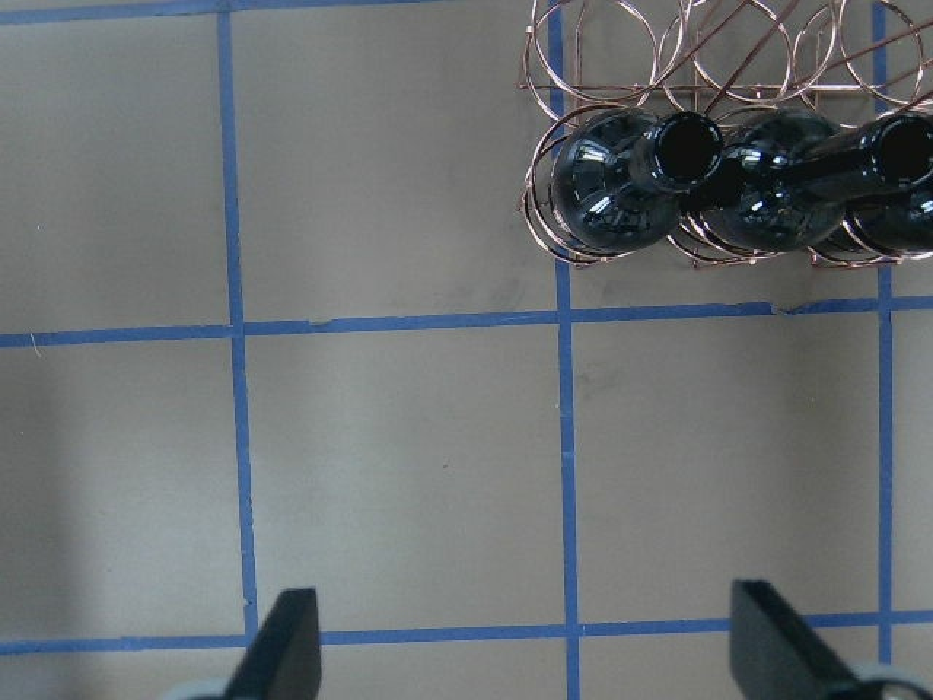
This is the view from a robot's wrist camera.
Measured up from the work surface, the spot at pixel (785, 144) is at 169 mm.
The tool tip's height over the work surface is 350 mm.
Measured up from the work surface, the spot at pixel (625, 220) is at 170 mm.
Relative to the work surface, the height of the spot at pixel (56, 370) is 0 mm.
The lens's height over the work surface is 508 mm.
